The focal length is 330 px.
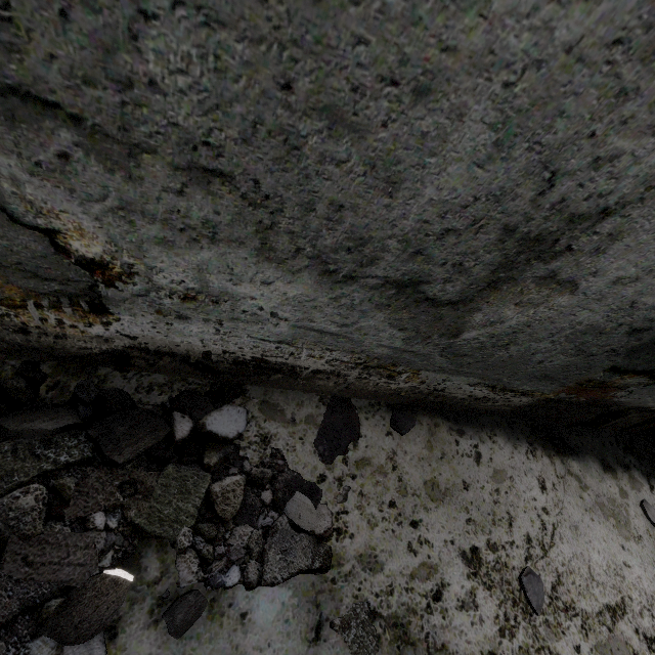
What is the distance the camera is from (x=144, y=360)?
1666 mm

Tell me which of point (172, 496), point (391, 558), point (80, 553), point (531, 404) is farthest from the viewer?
point (531, 404)

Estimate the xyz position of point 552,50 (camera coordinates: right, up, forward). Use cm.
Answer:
(49, 61, 72)

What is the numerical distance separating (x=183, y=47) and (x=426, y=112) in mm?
560

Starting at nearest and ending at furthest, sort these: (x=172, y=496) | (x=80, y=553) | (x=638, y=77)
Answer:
(x=638, y=77) < (x=80, y=553) < (x=172, y=496)

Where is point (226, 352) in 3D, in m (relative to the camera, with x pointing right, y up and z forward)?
(-0.50, -0.13, 1.64)

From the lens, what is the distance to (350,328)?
1512 millimetres

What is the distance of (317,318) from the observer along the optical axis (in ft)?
4.75

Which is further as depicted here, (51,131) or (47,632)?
(47,632)

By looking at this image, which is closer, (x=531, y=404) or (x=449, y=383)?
(x=449, y=383)

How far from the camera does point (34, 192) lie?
36.6 inches

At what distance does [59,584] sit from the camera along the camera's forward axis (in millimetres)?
1123

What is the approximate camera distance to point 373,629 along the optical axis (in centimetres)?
147

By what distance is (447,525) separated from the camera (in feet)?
6.13

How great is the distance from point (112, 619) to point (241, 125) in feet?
5.67

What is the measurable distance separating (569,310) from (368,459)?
50.5 inches

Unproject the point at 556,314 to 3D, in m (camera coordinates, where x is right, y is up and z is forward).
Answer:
(1.04, 0.06, 1.49)

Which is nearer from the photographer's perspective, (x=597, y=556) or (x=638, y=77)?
(x=638, y=77)

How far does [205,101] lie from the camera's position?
77 cm

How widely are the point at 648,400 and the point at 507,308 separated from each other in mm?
1901

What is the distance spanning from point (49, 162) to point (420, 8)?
96 cm

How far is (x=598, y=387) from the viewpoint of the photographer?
215 cm

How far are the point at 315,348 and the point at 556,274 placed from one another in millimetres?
1066
